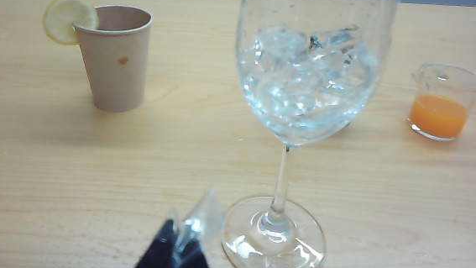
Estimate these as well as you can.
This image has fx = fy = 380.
Input: gripper pushed 19 in where it points... still short of the lemon slice? (yes/no)
Output: No
Input: Which side of the fingers is the lemon slice on, and how far over (inches)?
Output: left by 5.0
